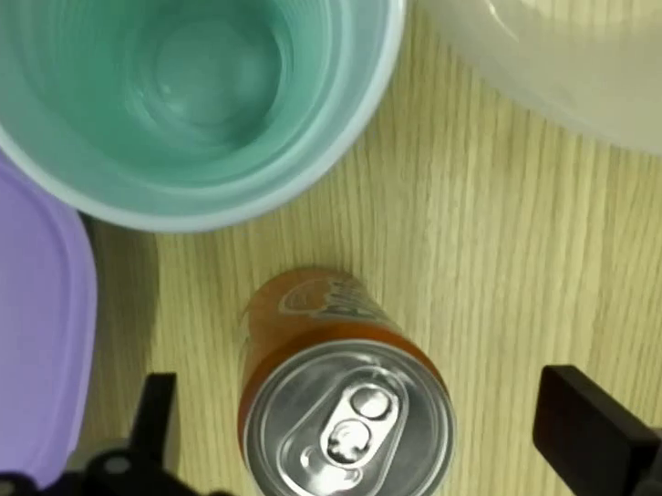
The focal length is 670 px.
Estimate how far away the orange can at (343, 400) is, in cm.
17.1
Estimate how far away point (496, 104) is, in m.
0.249
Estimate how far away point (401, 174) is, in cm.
25.6
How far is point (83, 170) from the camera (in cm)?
15.8
